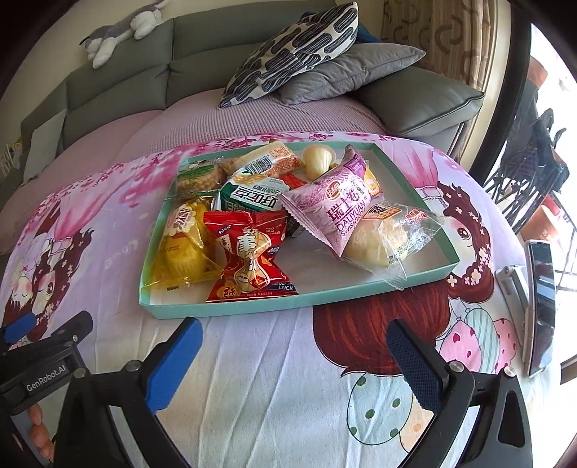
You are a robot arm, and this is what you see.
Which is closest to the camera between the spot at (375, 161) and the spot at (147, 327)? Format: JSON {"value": "spot at (147, 327)"}
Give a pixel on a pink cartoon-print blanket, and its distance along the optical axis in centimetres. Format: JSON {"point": [274, 360], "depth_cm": 15.4}
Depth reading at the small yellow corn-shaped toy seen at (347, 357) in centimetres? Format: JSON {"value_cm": null}
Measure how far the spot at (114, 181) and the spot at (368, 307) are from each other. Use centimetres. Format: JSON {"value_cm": 47.0}
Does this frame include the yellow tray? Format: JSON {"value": false}
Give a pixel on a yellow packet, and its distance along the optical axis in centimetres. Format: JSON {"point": [184, 248], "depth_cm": 15.9}
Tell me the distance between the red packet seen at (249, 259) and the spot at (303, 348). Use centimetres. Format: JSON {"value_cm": 7.9}
